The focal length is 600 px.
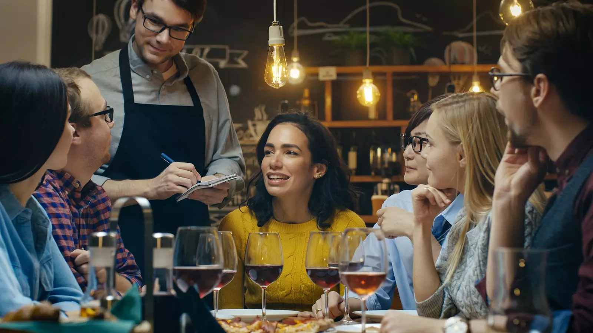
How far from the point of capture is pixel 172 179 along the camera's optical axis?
240 centimetres

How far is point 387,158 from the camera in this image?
18.1 feet

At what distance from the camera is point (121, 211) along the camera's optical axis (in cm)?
259

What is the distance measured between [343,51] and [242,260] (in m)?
3.67

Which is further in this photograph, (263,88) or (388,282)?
(263,88)

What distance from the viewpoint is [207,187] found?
8.00 ft

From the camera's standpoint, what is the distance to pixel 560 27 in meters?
1.23

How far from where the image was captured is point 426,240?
1.71 m

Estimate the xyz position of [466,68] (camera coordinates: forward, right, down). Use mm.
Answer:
(5512, 1560, -905)

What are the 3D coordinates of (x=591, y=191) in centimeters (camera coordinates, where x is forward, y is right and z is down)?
(111, 55, 5)

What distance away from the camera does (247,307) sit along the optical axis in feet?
7.68

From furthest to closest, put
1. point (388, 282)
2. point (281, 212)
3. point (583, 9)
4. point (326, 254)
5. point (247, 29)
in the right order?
point (247, 29)
point (281, 212)
point (388, 282)
point (326, 254)
point (583, 9)

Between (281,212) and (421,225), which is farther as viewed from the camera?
(281,212)

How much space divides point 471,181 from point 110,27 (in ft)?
15.6

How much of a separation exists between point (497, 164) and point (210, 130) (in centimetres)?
146

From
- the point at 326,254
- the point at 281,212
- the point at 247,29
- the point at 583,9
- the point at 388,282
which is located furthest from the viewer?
the point at 247,29

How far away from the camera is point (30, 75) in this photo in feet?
4.46

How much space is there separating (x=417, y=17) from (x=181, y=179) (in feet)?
13.3

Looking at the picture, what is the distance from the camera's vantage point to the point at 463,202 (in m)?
2.05

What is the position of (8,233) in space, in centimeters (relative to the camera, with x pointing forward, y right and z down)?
(133, -64, 15)

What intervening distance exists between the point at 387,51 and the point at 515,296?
512cm

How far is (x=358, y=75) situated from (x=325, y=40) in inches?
18.2
